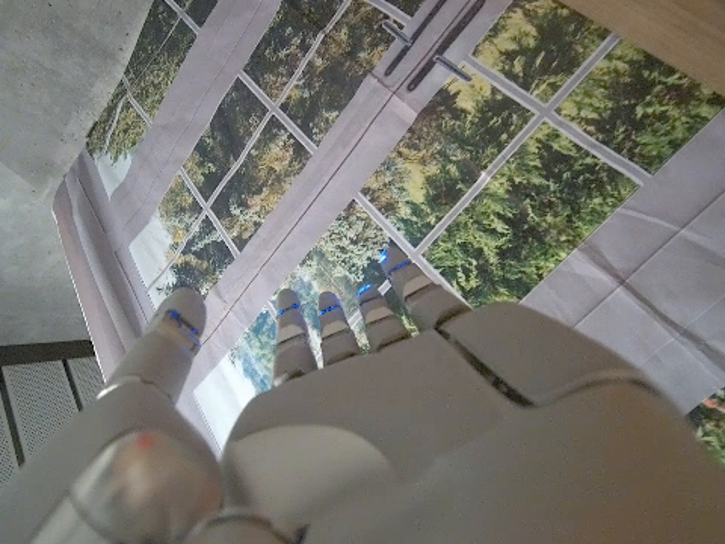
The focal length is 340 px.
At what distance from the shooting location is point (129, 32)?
2.567 feet

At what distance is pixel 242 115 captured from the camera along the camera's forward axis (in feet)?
1.925

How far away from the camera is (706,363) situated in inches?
12.82

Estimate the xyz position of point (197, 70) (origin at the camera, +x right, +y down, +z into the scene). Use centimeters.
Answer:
(-33.1, -36.8, 65.0)

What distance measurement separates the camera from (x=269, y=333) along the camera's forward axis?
1.640 ft

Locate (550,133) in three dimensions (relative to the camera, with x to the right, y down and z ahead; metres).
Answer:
(0.204, -0.139, 0.397)

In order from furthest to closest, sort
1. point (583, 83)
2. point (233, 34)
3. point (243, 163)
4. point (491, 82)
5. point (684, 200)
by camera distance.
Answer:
point (233, 34), point (243, 163), point (491, 82), point (583, 83), point (684, 200)

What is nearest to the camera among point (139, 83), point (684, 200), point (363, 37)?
point (684, 200)

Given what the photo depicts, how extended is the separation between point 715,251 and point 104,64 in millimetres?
1149

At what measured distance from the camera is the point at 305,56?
544 mm

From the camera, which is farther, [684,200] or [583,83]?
[583,83]

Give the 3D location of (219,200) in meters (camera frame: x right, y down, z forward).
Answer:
(-0.256, -0.117, 0.583)

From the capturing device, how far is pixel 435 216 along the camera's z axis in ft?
1.414

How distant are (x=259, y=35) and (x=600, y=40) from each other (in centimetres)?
50.5

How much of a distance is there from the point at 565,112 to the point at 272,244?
1.318ft

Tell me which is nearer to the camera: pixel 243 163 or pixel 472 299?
pixel 472 299

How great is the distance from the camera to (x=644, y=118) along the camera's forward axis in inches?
14.50

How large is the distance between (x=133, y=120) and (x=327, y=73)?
507mm

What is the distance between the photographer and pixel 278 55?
56.7 cm

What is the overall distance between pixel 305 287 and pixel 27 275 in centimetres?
113.7

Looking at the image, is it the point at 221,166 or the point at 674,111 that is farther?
the point at 221,166

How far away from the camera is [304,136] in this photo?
52.8cm

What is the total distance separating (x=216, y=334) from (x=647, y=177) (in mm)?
578
